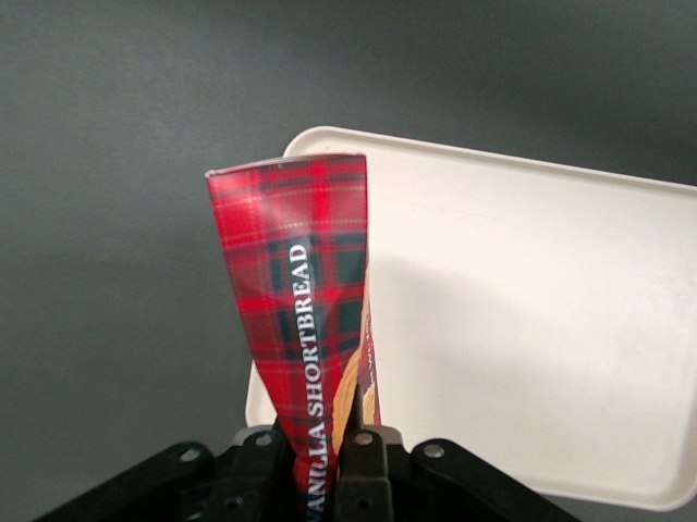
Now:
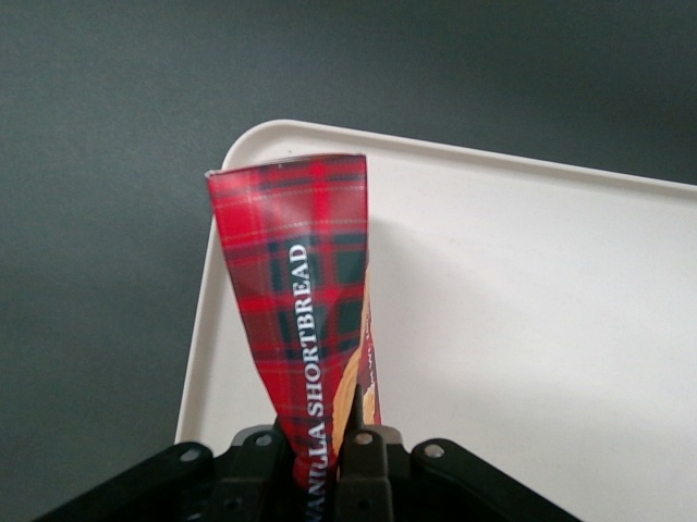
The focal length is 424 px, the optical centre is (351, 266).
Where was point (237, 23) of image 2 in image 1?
[285, 52]
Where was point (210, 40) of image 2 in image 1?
[266, 65]
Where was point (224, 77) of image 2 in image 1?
[277, 93]
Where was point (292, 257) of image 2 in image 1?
moved
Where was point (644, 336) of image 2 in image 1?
[571, 277]
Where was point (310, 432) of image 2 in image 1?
moved
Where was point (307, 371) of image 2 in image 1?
moved
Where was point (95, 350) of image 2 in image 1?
[191, 290]
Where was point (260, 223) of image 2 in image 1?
moved
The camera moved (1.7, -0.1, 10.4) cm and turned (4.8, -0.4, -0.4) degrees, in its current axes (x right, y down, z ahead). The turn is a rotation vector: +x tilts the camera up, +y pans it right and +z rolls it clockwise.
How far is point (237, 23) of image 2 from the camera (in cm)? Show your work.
In image 1: (285, 52)
Lens distortion: small
With the camera's turn undone = (285, 52) rotated by (-4.8, 0.4, 0.4) degrees = (292, 95)
Disparity in y = 95 - 23 = 72 px
Pixels from centre = 95 - 266 = -171 px
Depth = (focal length * move down - pixels from centre * move ahead) / disparity = (424 * (-0.1) - (-171) * 10.4) / 72 = (-42.4 - (-1778.4)) / 72 = 1736 / 72 = 24.1 cm
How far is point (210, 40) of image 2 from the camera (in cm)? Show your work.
In image 1: (266, 65)
Lens distortion: small
With the camera's turn undone = (266, 65) rotated by (-4.8, 0.4, 0.4) degrees = (273, 107)
Disparity in y = 107 - 40 = 67 px
Pixels from centre = 107 - 266 = -159 px
Depth = (focal length * move down - pixels from centre * move ahead) / disparity = (424 * (-0.1) - (-159) * 10.4) / 67 = (-42.4 - (-1653.6)) / 67 = 1611.2 / 67 = 24.0 cm
